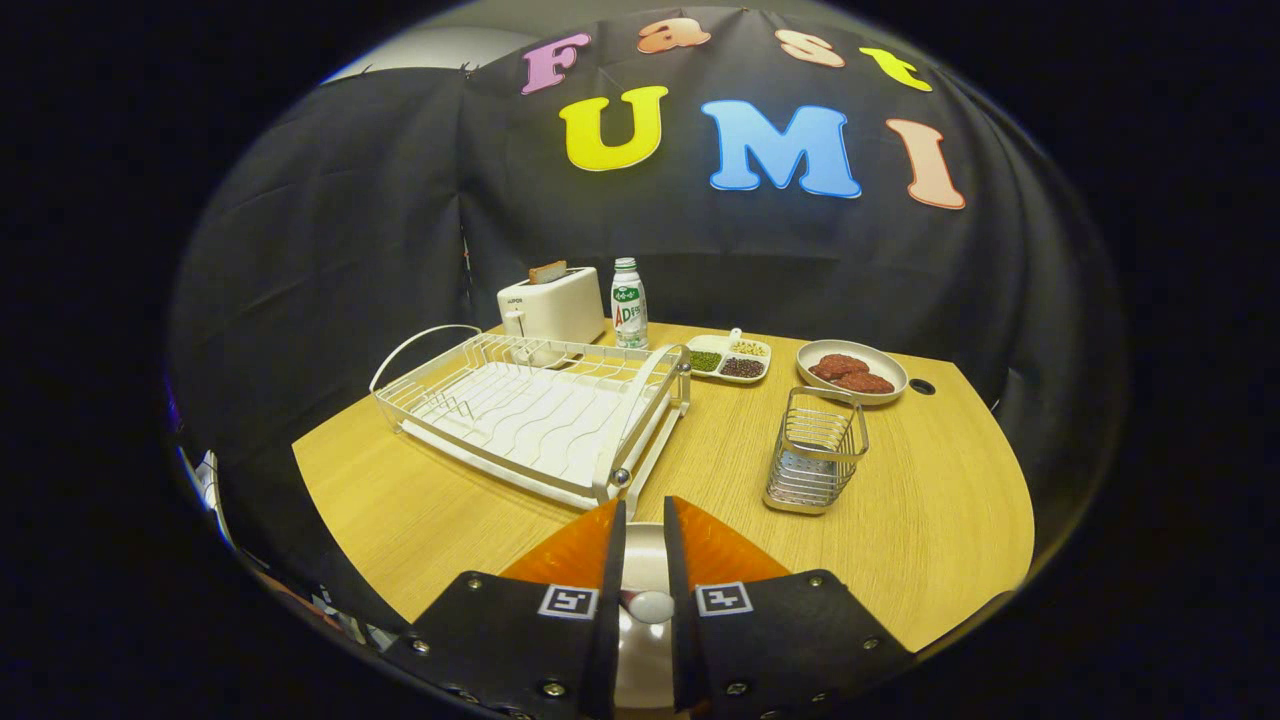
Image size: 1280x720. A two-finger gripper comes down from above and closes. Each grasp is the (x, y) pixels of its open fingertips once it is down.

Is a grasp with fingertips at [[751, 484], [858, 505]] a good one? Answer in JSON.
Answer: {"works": false, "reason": "misses"}

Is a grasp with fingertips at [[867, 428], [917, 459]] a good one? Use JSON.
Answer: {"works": false, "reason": "misses"}

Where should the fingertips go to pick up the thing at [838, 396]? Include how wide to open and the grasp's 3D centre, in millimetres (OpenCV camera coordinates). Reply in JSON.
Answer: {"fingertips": [[768, 446], [861, 465]], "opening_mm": 90, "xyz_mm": [144, 83, 251]}

